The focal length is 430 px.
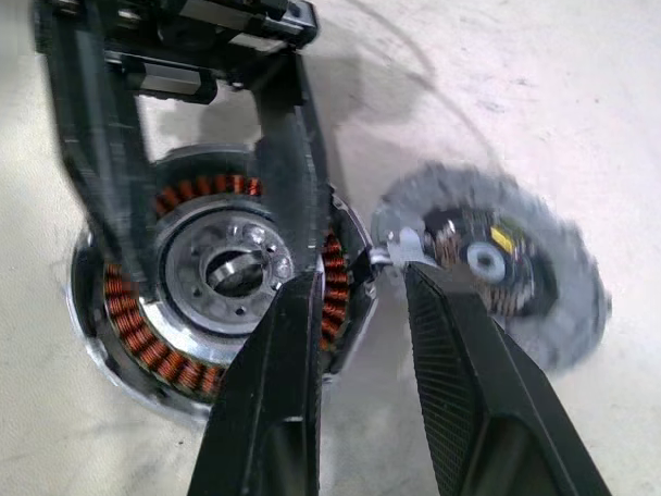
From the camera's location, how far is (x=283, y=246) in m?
0.14

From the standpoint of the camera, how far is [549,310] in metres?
0.15

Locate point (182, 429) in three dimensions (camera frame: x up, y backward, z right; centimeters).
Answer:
(-5.6, -13.0, -4.5)

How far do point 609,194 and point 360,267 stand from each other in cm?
17.8

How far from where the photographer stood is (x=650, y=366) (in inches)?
7.55

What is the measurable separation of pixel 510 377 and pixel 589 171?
0.756 ft

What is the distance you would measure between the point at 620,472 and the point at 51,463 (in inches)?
7.85

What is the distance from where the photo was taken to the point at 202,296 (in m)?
0.14

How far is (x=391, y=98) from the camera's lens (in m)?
0.23

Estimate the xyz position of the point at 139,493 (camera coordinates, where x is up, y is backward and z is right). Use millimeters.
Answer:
(-72, -124, -56)

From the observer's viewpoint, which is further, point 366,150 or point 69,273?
point 366,150

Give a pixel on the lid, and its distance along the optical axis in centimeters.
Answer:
(494, 259), 15.8 centimeters

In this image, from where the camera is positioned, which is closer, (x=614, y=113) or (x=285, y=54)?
(x=285, y=54)

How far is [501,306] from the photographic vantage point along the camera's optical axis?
0.491ft

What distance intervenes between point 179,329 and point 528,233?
0.433 feet

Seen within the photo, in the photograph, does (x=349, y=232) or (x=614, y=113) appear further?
(x=614, y=113)

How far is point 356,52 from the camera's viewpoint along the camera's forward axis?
0.807 ft

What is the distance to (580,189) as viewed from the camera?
0.779ft
